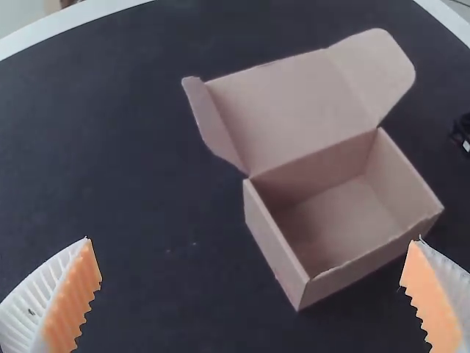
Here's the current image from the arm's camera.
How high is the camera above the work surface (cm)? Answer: ~41.9 centimeters
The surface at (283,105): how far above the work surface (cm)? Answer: ~10.8 centimeters
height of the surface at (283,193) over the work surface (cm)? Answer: ~3.4 centimeters
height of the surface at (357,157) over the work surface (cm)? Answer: ~5.0 centimeters
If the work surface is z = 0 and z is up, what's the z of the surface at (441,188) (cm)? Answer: ~0.0 centimeters
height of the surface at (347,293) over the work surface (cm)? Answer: ~0.0 centimeters
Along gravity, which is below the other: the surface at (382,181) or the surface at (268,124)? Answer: the surface at (382,181)
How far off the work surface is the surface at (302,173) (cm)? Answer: ~6.1 centimeters
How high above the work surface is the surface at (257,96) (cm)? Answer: ~11.3 centimeters
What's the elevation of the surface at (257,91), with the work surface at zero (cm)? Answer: ~11.5 centimeters
